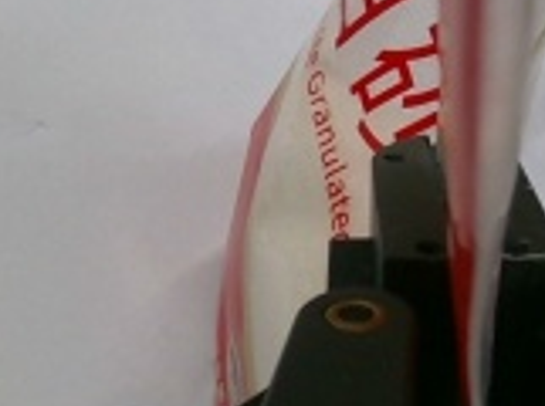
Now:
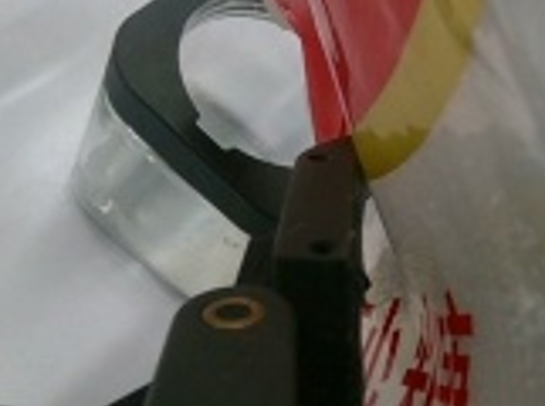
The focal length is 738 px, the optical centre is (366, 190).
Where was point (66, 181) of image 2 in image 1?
out of view
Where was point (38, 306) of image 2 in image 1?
out of view
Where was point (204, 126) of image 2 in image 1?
out of view
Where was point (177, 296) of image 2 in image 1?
out of view
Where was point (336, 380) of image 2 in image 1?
on the gripper
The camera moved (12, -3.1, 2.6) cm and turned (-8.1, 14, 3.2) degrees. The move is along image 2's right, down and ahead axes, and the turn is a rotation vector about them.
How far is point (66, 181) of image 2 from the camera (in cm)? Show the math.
In image 1: out of view, so can't triangulate
Depth by eye: about 24.6 cm
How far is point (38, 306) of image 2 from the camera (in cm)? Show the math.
In image 1: out of view, so can't triangulate
Depth by eye: about 22.7 cm
